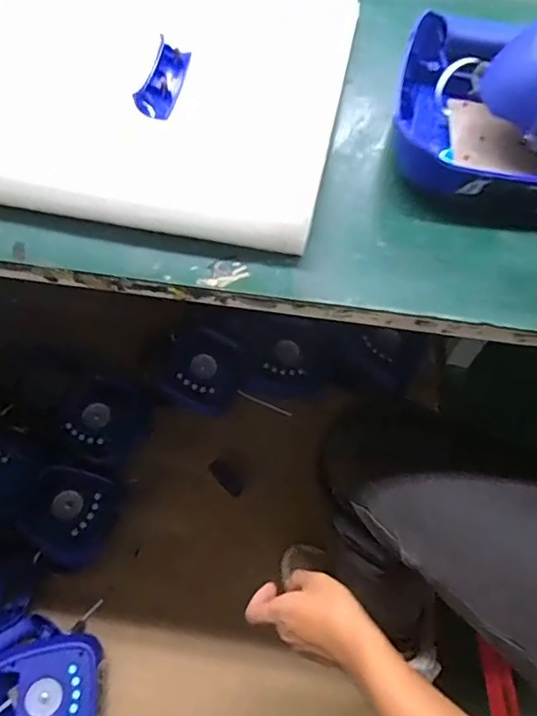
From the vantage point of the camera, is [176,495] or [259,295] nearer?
[259,295]

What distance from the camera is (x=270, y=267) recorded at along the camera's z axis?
1.251ft

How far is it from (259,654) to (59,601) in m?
0.354

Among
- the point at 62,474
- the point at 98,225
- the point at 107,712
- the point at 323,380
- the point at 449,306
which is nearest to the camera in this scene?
the point at 449,306

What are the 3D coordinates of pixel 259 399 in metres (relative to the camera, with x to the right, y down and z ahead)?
(-0.019, 0.086, 1.112)

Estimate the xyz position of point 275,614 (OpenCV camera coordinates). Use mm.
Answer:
(7, 269, 555)

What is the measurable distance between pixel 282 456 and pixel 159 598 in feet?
1.117

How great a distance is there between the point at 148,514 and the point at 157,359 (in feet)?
0.986

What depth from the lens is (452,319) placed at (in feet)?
1.180

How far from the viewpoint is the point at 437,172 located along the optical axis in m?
0.378

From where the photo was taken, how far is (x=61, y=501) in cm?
95.5

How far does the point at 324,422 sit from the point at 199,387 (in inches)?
10.52

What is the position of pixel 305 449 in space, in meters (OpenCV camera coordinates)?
(0.076, 0.187, 1.087)

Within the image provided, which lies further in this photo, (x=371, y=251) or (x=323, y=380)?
(x=323, y=380)

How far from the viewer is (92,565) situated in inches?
37.39

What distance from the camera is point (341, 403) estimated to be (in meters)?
1.095

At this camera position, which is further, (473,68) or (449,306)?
(473,68)

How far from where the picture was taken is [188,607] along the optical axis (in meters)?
0.936

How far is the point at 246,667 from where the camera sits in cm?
89.9

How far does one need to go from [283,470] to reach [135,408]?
1.047ft

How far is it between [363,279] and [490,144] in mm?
151

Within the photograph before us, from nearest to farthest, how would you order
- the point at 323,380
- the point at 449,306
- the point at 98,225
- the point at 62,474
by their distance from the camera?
the point at 449,306, the point at 98,225, the point at 62,474, the point at 323,380

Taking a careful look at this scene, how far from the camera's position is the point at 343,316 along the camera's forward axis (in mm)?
373
